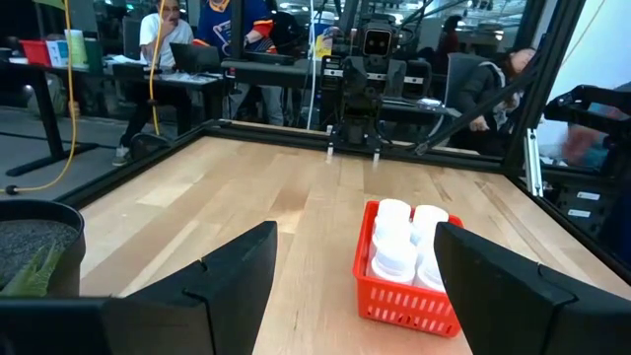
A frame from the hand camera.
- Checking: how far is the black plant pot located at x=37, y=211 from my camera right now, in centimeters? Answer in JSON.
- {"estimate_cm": 25.4}
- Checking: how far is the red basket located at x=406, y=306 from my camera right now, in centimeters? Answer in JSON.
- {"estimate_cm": 28.7}
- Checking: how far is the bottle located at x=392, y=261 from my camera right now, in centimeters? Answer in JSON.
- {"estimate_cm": 29.4}
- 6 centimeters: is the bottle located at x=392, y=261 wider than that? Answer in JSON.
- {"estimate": false}
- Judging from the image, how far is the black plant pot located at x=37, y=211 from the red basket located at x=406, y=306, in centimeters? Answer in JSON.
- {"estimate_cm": 32.0}
